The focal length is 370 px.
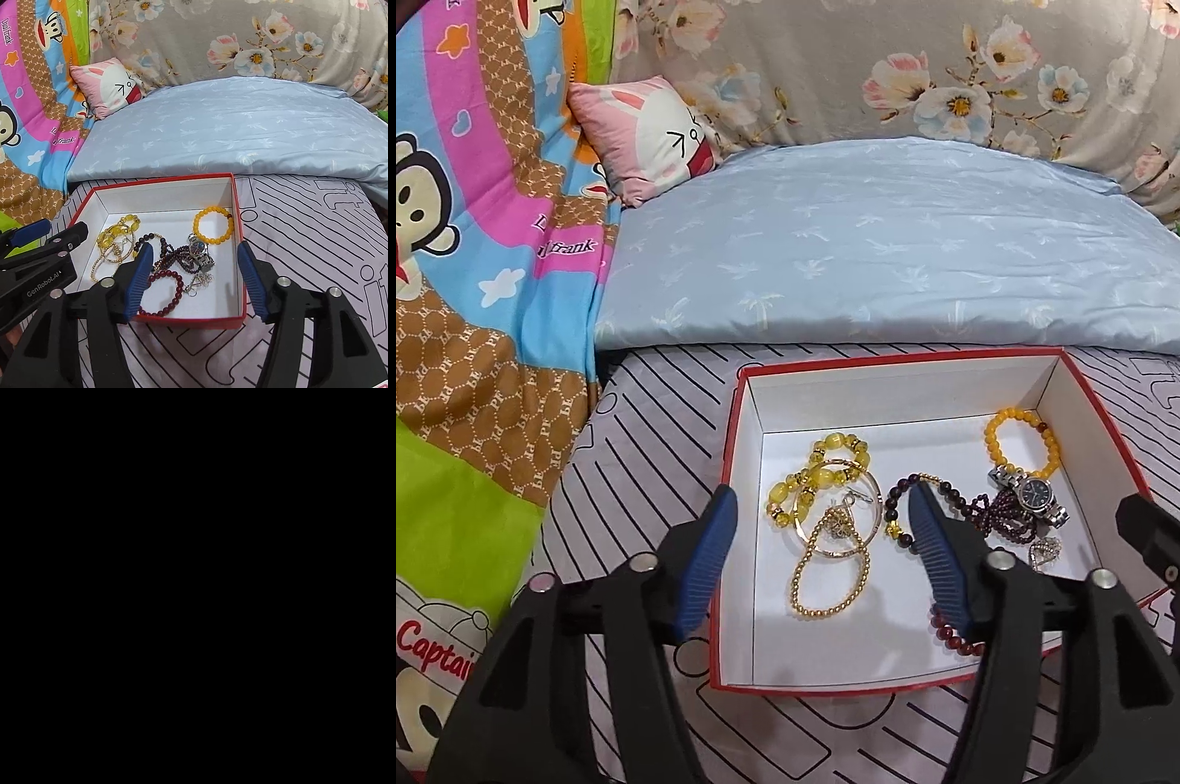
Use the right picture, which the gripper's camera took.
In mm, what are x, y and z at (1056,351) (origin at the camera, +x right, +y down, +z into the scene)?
(189, -29, 212)

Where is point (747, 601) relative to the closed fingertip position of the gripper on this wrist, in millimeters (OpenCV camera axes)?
(-35, 77, 45)

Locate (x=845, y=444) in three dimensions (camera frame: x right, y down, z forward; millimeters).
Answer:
(40, 36, 255)

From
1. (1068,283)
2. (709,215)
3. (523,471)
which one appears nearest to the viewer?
(523,471)

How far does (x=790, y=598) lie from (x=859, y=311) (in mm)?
233

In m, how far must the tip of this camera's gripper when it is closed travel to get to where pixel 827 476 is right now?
0.101

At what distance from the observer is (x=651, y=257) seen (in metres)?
0.449

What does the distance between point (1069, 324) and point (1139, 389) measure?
10.4cm

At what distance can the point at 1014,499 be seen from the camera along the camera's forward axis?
195 mm

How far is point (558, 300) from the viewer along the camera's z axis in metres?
0.361

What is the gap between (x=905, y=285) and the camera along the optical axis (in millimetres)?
335

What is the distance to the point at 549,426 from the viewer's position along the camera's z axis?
12.60 inches

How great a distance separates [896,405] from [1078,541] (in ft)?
0.536

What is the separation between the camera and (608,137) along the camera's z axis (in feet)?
1.916

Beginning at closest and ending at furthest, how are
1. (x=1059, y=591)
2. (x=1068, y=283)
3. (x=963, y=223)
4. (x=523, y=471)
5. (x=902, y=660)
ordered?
1. (x=1059, y=591)
2. (x=902, y=660)
3. (x=523, y=471)
4. (x=1068, y=283)
5. (x=963, y=223)

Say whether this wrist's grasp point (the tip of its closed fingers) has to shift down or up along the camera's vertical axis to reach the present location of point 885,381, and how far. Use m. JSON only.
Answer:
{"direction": "up", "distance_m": 0.042}

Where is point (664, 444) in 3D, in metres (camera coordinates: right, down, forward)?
(-0.097, 0.041, 0.279)

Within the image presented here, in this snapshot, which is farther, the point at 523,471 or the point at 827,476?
the point at 523,471

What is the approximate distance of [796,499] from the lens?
228 millimetres

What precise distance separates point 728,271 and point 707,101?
776mm

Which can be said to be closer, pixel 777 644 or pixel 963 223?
pixel 777 644

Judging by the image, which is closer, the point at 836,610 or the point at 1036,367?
the point at 836,610

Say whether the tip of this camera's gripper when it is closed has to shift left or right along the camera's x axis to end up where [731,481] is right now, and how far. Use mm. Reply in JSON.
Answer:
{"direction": "left", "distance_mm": 40}

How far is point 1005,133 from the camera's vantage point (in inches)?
28.23

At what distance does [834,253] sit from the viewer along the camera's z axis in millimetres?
395

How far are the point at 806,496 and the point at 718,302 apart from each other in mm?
209

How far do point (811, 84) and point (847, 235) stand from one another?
0.668 metres
